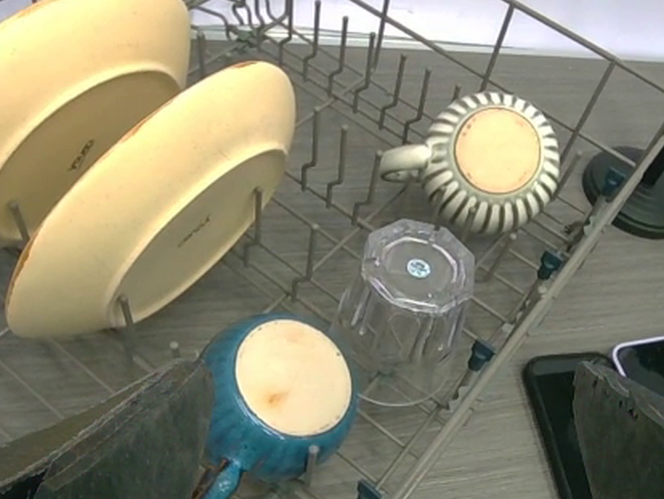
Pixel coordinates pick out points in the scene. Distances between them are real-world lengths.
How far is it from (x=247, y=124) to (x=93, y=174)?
78 mm

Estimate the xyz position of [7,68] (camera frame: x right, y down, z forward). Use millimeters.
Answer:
(-141, -79, 298)

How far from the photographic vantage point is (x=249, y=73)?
305mm

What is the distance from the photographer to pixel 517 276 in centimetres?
51.1

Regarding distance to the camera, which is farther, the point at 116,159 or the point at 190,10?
the point at 190,10

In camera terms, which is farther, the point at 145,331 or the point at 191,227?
the point at 145,331

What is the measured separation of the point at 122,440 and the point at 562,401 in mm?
391

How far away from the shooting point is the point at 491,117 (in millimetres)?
418

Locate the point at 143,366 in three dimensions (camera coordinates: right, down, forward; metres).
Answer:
(-0.123, 0.078, 0.426)

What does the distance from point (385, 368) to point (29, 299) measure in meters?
0.190

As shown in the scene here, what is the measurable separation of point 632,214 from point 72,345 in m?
0.470

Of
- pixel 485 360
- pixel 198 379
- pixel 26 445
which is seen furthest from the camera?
pixel 485 360

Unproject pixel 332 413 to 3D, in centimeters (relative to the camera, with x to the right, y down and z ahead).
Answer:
(0.1, 8.0, 30.6)

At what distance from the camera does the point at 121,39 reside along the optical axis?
334 millimetres

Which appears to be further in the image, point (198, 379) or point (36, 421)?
point (36, 421)

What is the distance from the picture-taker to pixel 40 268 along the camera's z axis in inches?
10.96

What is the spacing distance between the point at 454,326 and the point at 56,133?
0.758ft

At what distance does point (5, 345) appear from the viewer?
42.8 cm

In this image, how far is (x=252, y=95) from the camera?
12.21 inches

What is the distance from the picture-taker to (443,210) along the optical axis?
43.9cm

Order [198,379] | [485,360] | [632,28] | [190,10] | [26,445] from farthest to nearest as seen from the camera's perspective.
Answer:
[632,28] > [190,10] > [485,360] > [198,379] > [26,445]

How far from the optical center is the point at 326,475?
0.389 meters

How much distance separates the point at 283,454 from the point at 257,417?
0.022 metres
